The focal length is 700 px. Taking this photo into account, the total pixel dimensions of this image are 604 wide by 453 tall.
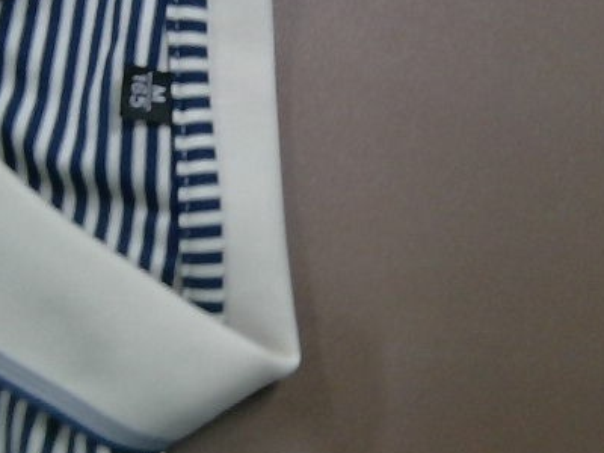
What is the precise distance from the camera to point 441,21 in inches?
8.36

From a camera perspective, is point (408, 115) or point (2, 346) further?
point (408, 115)

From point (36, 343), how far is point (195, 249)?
44mm

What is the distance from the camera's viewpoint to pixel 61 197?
17.4 centimetres

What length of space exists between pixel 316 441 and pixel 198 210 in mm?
71

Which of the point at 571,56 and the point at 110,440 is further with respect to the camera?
the point at 571,56

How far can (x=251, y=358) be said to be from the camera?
17.4 centimetres

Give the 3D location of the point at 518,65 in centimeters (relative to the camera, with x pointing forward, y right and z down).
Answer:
(21.9, 6.6, -4.9)

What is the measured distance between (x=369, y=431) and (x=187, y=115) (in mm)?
100

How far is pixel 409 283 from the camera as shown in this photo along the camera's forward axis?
0.204 meters

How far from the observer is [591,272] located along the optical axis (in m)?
0.222

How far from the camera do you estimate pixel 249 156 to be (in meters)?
0.185

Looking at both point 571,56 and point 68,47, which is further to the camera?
point 571,56

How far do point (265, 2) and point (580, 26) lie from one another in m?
0.104

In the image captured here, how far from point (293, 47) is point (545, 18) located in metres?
0.083

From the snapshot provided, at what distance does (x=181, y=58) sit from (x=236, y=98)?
0.018 m

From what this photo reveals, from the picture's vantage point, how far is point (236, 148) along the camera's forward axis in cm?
18.3

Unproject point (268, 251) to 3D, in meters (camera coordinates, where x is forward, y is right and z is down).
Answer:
(0.183, -0.009, 0.007)

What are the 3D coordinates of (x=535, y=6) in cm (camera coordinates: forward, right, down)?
(22.2, 7.2, -6.8)

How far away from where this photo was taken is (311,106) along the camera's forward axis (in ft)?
0.652

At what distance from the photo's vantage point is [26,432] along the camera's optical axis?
165 mm
